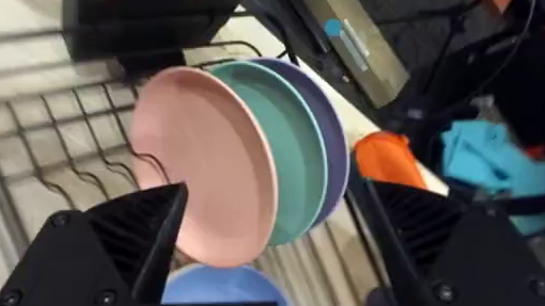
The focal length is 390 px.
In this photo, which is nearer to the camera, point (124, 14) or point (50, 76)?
point (124, 14)

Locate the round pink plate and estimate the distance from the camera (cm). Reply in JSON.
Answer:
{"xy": [206, 163], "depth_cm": 35.0}

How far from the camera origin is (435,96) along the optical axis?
7.388ft

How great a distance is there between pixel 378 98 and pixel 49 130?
171.9 centimetres

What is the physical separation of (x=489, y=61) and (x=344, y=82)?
0.959 metres

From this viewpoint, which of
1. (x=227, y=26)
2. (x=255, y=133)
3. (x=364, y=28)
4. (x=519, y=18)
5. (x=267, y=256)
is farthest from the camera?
(x=519, y=18)

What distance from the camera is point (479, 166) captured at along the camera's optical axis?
65.95 inches

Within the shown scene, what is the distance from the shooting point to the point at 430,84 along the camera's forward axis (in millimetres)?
2168

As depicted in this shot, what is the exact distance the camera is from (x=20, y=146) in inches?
13.61

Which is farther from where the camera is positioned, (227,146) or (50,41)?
(50,41)

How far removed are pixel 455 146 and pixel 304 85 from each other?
157.9cm

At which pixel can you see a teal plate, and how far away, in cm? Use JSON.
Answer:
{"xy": [293, 154], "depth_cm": 35.4}

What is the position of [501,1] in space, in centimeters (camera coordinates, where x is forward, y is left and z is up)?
(119.8, -70.0, 46.4)

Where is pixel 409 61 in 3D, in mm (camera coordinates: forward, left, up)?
(2210, -774, 519)

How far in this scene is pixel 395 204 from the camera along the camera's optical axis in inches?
6.89

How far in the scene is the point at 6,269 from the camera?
323mm

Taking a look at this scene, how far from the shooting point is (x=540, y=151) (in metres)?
2.063

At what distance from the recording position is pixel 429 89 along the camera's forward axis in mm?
2202

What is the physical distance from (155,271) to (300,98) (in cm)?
19.7
